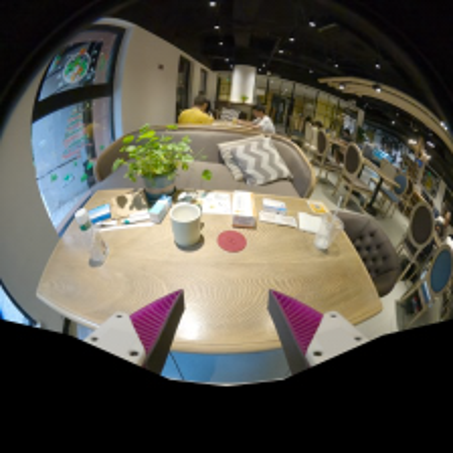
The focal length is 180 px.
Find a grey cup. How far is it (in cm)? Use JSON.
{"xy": [187, 225], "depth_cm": 44.6}
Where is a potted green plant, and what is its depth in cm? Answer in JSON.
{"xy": [154, 156], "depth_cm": 55.2}
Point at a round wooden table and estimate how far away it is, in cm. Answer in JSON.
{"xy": [213, 284], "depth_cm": 41.7}
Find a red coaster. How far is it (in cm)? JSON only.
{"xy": [231, 241], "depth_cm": 53.7}
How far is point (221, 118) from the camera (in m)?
3.494
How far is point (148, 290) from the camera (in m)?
0.380
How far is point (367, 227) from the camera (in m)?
0.822
